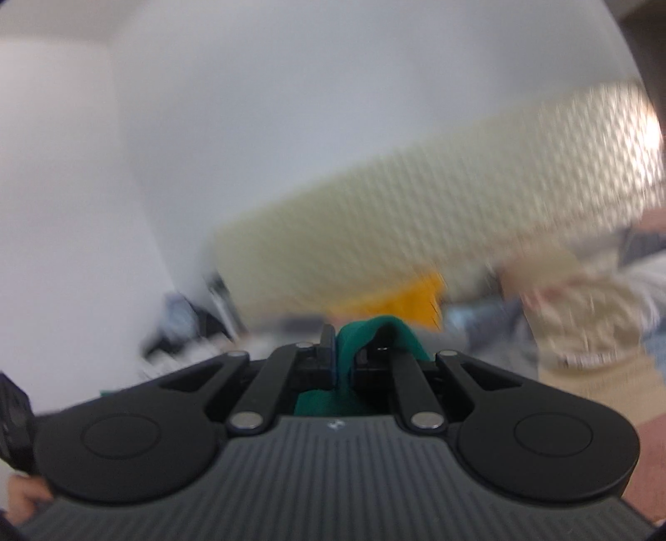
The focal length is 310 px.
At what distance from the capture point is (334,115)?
1055 millimetres

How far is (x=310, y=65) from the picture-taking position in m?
1.026

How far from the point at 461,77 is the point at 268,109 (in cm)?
75.4

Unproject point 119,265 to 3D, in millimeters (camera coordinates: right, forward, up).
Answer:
(-1098, 1256, -58)

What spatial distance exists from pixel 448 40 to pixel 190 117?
3.816 ft

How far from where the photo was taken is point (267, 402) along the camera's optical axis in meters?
0.061

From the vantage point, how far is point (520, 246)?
822 millimetres

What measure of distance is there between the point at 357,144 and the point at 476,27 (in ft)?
2.181

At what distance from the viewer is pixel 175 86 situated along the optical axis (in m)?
1.199

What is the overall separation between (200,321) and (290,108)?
1.062m

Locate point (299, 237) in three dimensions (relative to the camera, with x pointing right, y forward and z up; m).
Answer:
(-0.137, 1.088, 0.057)

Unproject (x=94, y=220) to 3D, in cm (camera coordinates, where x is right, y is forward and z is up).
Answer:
(-120.2, 115.9, 16.3)

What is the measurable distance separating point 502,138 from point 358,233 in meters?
0.562

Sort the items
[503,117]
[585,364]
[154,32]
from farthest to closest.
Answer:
[154,32] > [503,117] > [585,364]

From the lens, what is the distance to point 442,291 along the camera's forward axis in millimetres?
906

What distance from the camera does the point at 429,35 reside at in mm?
874

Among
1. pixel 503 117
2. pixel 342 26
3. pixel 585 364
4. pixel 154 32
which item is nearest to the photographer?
pixel 585 364

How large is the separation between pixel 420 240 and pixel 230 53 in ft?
3.689

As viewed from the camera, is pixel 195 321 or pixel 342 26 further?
pixel 195 321

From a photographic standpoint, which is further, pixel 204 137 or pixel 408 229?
pixel 204 137

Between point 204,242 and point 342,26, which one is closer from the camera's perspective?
point 342,26

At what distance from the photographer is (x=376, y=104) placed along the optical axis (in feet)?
3.285

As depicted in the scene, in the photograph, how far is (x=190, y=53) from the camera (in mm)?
1123
